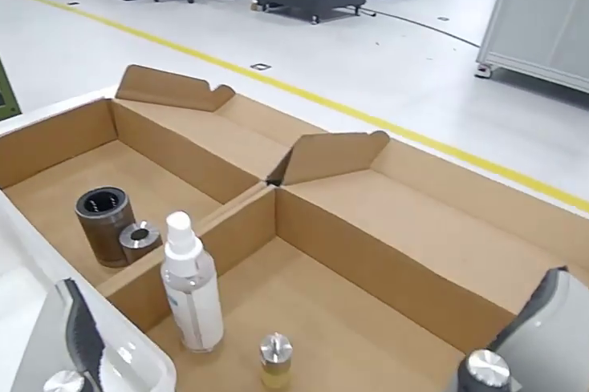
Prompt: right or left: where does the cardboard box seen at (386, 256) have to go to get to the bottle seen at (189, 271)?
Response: left

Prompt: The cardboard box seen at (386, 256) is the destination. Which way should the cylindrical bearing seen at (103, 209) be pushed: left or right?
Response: right

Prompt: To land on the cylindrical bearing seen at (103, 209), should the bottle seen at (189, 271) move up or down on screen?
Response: up

